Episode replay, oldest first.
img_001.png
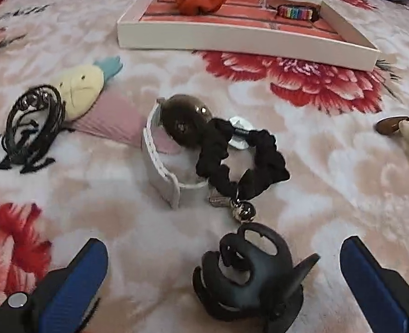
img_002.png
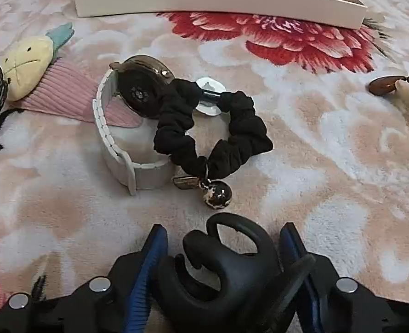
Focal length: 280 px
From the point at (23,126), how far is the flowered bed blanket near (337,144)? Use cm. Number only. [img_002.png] 20.6
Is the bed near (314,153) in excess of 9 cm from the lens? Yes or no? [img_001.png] Yes
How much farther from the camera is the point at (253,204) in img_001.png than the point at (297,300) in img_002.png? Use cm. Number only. 9.4
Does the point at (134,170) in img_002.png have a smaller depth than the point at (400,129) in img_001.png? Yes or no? Yes
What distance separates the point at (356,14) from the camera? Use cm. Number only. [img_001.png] 49.4
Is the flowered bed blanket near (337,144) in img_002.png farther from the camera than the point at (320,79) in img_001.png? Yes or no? No
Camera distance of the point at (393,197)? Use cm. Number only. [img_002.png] 13.7
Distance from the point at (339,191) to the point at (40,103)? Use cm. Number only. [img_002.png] 19.5
